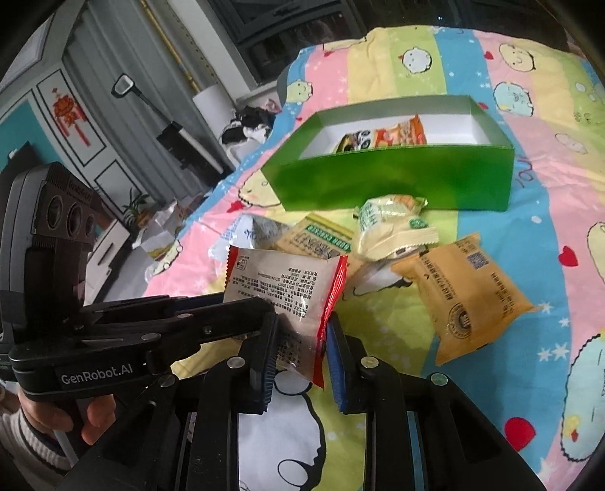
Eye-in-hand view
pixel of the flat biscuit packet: <469, 298>
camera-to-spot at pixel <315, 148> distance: 35.2 cm.
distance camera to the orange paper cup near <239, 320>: No orange paper cup visible.
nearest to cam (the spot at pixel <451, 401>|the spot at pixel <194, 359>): The spot at pixel <451, 401>.
